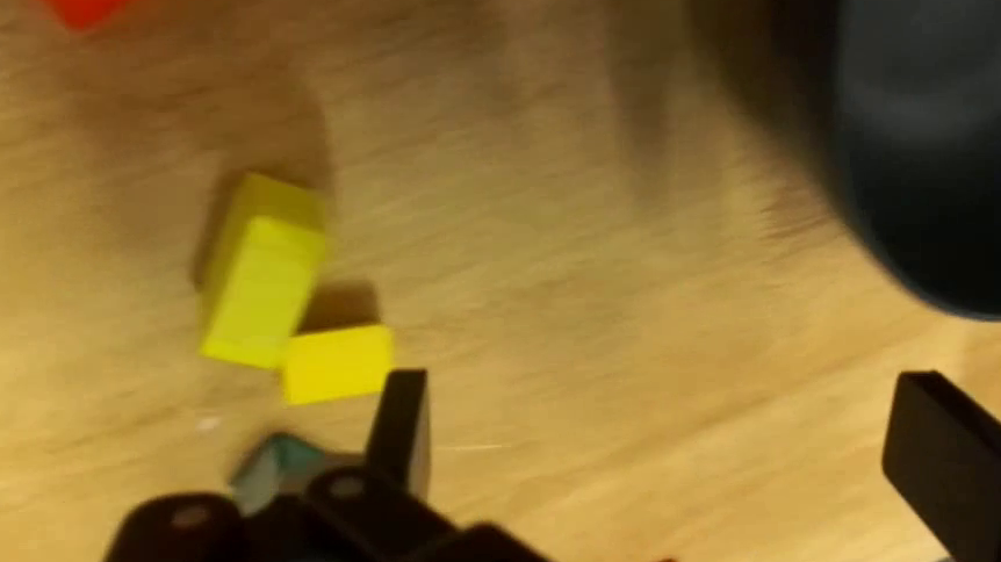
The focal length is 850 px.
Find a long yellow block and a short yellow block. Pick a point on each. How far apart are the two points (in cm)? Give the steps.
Long yellow block: pixel (260, 274), depth ≈ 19.8 cm
Short yellow block: pixel (338, 364), depth ≈ 22.3 cm
Gap in the image plane ≈ 2.5 cm
Depth gap = 22.3 - 19.8 = 2.5 cm
Total distance = √(gap in the image plane² + depth gap²) = √(2.5² + 2.5²) = 3.5 cm
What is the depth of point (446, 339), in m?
0.249
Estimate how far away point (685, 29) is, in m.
0.222
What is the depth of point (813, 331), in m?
0.295
